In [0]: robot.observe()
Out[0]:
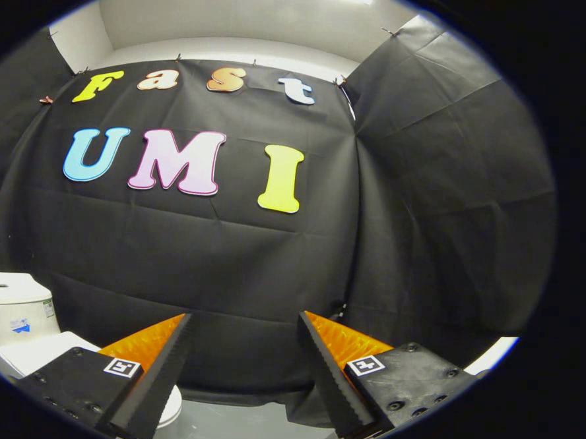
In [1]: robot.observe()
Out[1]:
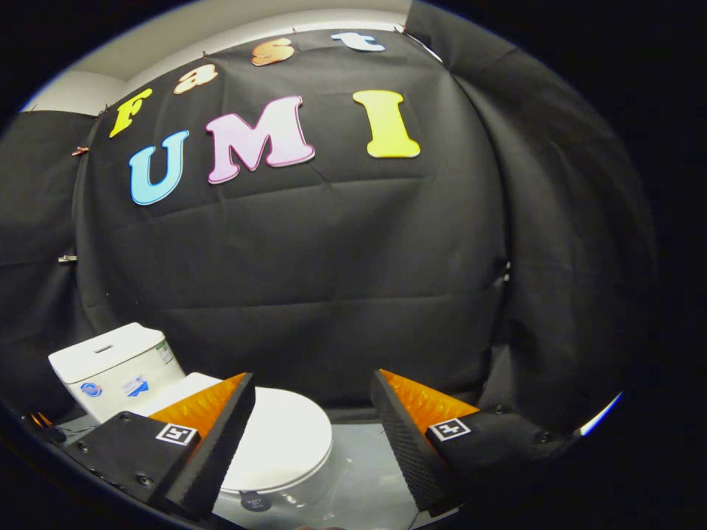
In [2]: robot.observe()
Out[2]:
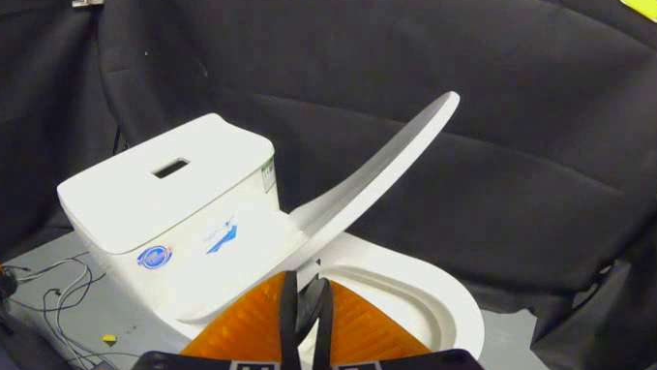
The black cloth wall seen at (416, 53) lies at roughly 57.1 cm from the camera.
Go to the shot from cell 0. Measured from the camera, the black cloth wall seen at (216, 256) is 68.0 cm away.
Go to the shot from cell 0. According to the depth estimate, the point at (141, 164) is 66.1 cm from the camera.
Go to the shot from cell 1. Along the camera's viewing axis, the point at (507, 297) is 68.1 cm out.
